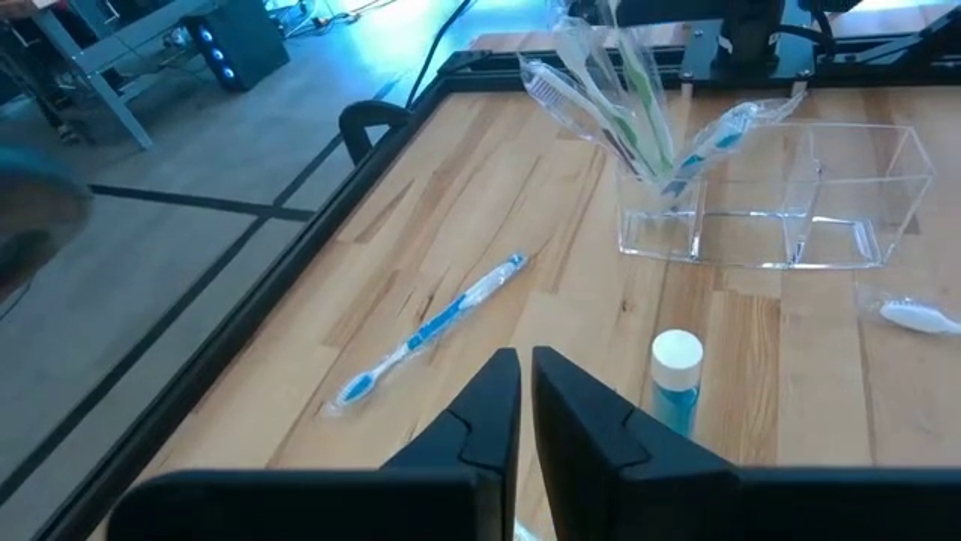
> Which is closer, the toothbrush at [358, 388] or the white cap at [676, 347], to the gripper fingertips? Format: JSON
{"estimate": "white cap"}
